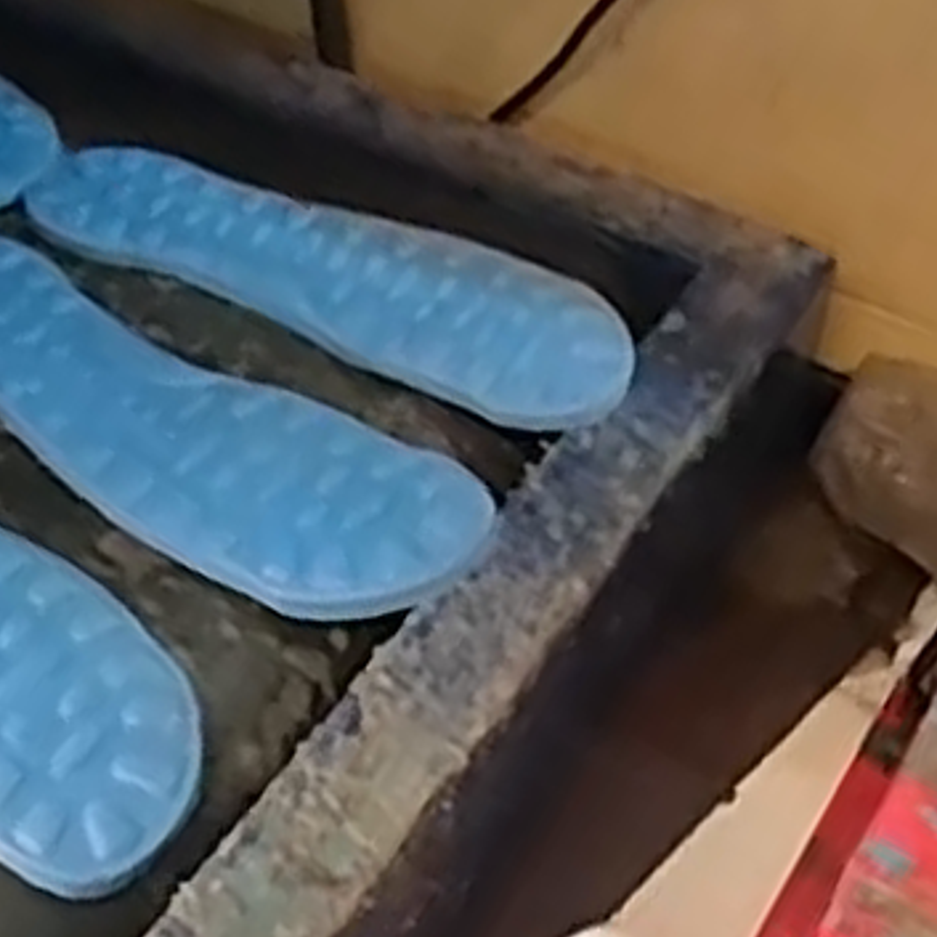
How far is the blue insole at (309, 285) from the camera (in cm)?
67.2
